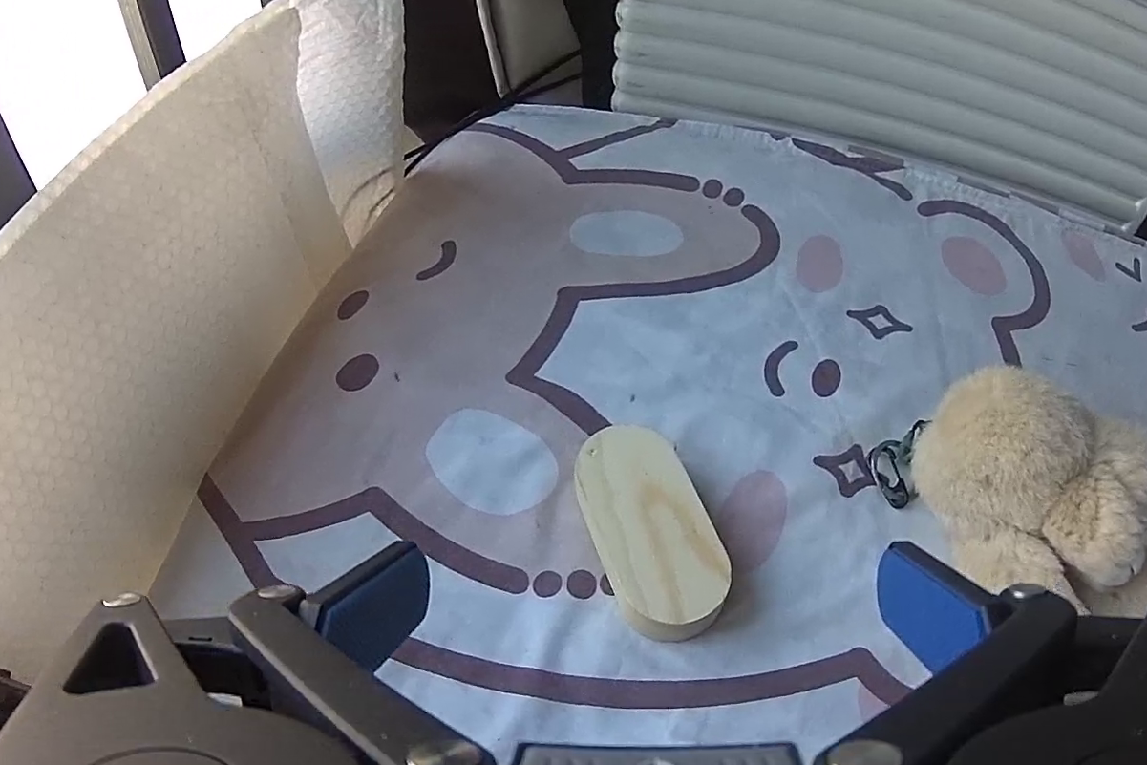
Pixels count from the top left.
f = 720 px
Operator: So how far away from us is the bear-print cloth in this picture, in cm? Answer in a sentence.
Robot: Looking through the camera, the bear-print cloth is about 39.3 centimetres away.
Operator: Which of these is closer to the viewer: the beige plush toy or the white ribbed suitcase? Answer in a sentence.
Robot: Comparing the beige plush toy with the white ribbed suitcase, the nearer to the camera is the beige plush toy.
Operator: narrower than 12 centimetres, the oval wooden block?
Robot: yes
